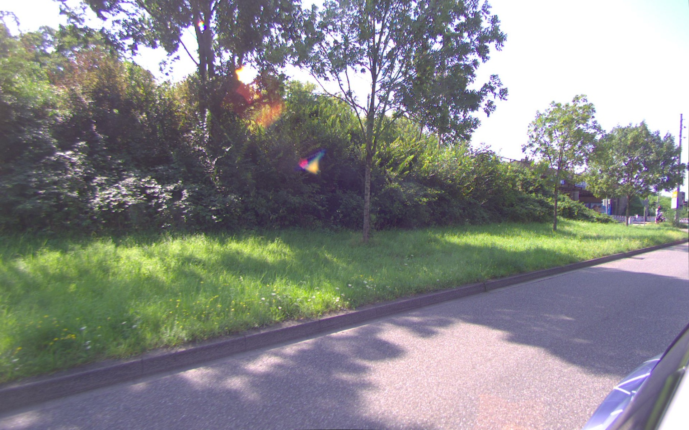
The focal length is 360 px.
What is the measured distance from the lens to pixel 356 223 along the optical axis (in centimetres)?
1370

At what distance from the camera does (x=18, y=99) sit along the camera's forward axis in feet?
29.8

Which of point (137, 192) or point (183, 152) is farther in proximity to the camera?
point (183, 152)

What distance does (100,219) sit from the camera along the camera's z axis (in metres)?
8.80

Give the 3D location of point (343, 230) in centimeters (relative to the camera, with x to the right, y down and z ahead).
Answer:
(12, 66, 1278)

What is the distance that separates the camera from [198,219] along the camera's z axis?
10460 millimetres

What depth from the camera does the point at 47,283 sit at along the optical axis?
5083 millimetres

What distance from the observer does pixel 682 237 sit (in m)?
20.2

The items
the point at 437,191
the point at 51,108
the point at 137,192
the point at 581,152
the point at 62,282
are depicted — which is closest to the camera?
the point at 62,282

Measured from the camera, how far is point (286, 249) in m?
8.89

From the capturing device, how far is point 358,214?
13.4 m

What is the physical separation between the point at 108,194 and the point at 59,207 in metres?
1.21

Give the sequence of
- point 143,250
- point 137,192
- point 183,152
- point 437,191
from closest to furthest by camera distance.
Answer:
point 143,250
point 137,192
point 183,152
point 437,191

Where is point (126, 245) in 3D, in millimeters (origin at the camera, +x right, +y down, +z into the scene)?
(-4890, 770, 8177)

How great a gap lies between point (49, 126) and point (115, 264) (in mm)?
7584

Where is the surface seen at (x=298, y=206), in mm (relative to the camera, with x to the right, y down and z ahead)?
(-1487, -141, 12848)

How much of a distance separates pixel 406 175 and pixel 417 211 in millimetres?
3242

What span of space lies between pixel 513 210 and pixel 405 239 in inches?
533

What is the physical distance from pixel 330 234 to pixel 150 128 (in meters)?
6.97

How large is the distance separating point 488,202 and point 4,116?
21195mm

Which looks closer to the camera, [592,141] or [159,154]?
[159,154]

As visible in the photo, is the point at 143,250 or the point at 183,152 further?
the point at 183,152

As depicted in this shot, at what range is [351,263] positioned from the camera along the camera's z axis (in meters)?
7.96
